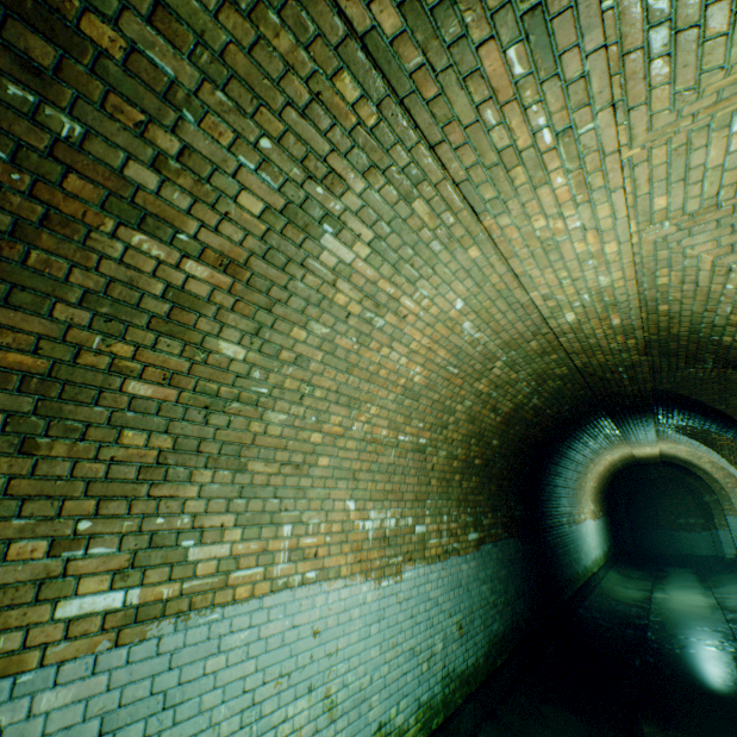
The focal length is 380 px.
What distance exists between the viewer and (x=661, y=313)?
400 cm

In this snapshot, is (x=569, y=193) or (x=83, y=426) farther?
(x=569, y=193)

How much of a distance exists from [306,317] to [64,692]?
7.64 feet

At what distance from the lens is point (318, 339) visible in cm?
290

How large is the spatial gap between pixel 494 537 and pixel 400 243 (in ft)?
18.5

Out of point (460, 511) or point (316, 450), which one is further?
point (460, 511)

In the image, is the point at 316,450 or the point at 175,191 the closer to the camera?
the point at 175,191

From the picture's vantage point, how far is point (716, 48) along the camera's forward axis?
63.4 inches

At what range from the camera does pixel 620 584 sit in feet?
43.8

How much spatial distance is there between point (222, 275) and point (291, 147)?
0.79 metres

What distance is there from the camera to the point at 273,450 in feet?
9.53

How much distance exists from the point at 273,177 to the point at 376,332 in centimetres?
152

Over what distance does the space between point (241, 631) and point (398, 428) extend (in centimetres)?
225

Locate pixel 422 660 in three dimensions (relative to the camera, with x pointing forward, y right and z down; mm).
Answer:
(4121, 584, 3161)

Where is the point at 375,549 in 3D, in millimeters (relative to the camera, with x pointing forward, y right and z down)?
(3833, 75, 1822)

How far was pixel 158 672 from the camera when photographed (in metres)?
2.12

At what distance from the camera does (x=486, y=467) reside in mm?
6283

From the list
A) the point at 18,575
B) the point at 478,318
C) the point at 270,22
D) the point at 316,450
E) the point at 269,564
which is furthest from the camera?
the point at 478,318

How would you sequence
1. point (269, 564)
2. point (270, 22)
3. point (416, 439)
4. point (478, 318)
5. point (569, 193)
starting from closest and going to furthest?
point (270, 22), point (569, 193), point (269, 564), point (478, 318), point (416, 439)

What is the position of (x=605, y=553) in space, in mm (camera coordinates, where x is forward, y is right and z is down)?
(16072, 10052, 7819)

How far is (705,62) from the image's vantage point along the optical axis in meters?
1.67

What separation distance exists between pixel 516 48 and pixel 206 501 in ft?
9.53

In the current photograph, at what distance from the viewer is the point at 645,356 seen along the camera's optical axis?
4964mm
